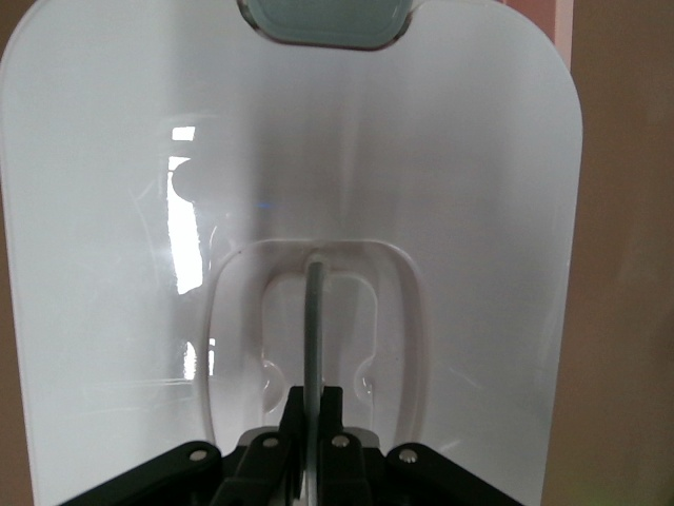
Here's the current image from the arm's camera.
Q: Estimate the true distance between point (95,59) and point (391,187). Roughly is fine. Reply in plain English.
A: Best guess: 0.13 m.
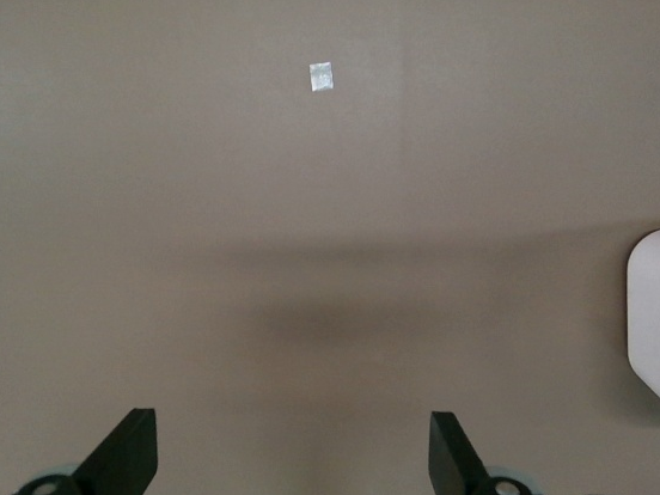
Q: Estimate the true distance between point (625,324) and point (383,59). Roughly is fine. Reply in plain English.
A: Best guess: 0.43 m.
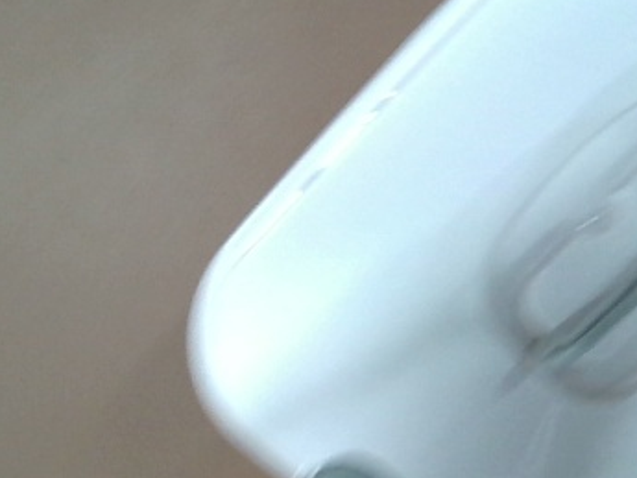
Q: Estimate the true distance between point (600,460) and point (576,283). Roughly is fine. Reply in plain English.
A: Best guess: 0.08 m.
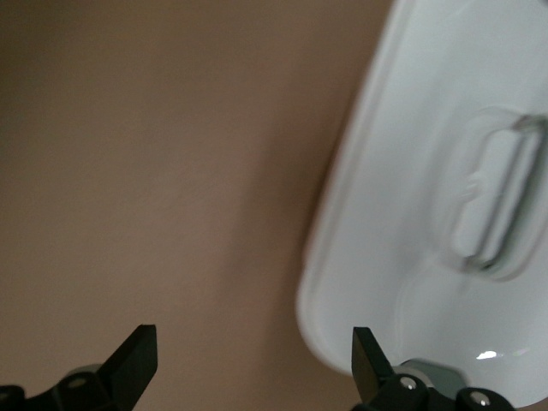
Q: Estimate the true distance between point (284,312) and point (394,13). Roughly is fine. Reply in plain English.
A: Best guess: 0.32 m.
